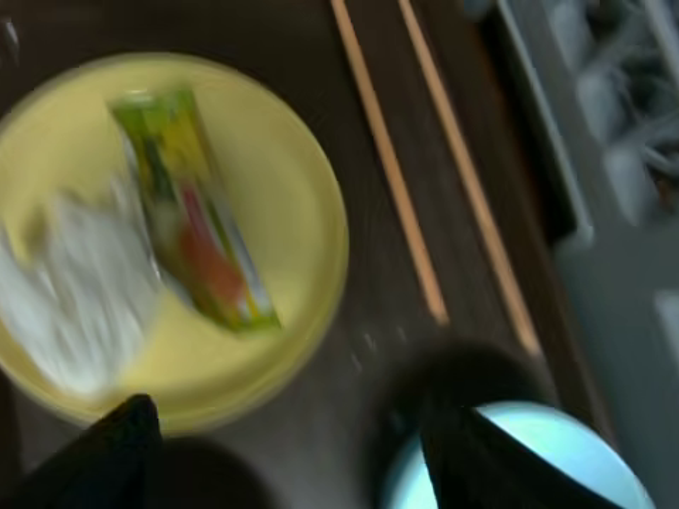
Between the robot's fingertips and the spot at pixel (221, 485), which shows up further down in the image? the spot at pixel (221, 485)
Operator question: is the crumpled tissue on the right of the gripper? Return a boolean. false
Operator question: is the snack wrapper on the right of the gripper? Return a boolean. false
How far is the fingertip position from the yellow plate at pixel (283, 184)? 6.6 in
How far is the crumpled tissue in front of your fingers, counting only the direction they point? 4.2 in
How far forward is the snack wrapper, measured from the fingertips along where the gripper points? 5.6 in
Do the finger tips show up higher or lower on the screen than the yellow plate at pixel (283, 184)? lower
